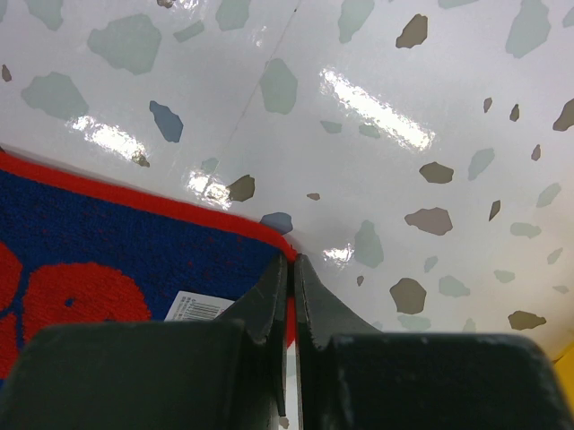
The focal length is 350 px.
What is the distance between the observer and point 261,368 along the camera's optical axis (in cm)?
4.8

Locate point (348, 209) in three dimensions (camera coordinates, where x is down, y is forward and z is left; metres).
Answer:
(-0.005, 0.144, -0.022)

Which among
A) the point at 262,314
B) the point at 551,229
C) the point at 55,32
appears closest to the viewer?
the point at 262,314

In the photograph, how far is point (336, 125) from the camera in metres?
0.131

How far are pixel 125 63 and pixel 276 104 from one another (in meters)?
0.054

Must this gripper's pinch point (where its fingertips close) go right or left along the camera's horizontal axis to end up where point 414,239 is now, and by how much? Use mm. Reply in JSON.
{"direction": "right", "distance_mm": 53}

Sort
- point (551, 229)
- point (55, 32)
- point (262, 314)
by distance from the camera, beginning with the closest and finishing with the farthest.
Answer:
point (262, 314) → point (55, 32) → point (551, 229)

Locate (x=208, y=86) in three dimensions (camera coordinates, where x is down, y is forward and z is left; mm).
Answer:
(-47, 124, 30)

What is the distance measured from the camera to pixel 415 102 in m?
0.129

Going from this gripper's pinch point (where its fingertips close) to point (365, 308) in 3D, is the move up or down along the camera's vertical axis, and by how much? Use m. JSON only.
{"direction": "down", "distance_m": 0.023}

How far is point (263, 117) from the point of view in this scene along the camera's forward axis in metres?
0.129

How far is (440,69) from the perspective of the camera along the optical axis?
0.410ft

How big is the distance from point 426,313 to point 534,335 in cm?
6.0

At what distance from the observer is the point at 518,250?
0.155 metres

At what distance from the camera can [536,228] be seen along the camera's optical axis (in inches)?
5.96

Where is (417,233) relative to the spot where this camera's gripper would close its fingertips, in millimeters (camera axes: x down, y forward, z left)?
(-12, 1, -54)

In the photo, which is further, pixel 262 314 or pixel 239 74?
pixel 239 74

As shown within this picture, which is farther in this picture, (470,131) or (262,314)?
(470,131)

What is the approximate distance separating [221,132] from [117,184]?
4.6 cm

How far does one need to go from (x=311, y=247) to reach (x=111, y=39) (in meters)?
0.105

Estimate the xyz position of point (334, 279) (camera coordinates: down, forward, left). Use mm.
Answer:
(26, 157, -18)

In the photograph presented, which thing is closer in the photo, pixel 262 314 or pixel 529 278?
pixel 262 314

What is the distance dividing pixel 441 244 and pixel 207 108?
0.363 feet

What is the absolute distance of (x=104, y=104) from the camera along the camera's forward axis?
0.409ft

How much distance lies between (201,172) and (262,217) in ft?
0.097

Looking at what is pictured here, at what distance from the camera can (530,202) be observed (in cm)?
14.6

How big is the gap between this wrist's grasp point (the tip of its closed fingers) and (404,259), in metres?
0.050
